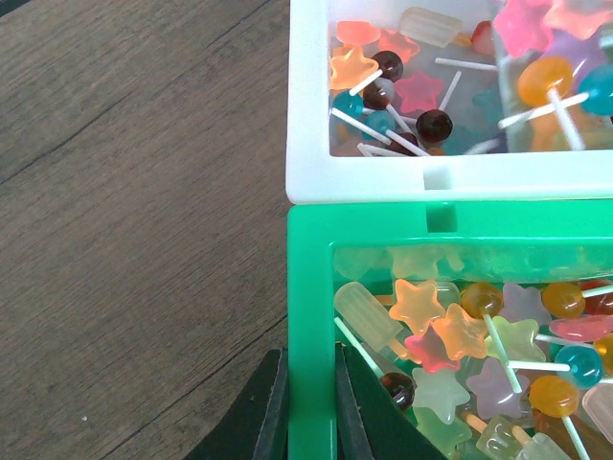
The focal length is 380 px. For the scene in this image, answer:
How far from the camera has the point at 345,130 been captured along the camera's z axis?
161 mm

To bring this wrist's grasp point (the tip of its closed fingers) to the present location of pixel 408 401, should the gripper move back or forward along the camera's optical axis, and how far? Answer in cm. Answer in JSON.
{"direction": "forward", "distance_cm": 3.8}

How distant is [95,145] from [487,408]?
206 mm

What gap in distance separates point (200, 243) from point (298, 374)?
104 millimetres

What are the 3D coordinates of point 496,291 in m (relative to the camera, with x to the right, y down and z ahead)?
(0.068, 0.021, 0.136)

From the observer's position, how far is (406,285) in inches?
5.32

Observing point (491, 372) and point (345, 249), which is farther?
point (491, 372)

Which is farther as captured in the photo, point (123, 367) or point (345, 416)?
point (123, 367)

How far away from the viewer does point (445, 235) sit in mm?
83

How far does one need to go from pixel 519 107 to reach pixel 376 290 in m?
0.08

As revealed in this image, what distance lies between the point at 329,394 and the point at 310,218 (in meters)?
0.04

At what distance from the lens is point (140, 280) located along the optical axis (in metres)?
0.17

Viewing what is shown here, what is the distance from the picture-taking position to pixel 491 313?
137 mm

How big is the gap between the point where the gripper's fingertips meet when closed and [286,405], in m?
0.02

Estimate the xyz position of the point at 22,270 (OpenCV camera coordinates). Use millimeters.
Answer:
(-133, 17, 171)

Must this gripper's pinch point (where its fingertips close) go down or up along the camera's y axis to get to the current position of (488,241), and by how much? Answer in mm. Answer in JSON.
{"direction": "up", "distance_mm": 33}

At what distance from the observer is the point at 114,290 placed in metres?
0.17

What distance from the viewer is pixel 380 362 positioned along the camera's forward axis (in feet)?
0.45

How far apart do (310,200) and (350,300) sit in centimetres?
6.2

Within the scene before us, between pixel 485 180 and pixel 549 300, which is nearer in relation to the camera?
pixel 485 180

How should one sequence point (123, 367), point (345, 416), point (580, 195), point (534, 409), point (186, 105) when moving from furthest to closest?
point (186, 105), point (123, 367), point (534, 409), point (580, 195), point (345, 416)

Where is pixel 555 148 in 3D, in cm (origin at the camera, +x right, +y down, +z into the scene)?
(7.2, -2.5, 10.9)

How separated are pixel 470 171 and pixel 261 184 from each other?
0.11m

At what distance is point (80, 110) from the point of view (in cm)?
18.8

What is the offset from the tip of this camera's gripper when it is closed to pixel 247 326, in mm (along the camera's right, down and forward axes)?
(-27, 5, 64)

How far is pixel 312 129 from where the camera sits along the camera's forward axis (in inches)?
3.53

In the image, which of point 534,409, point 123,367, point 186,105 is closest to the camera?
point 534,409
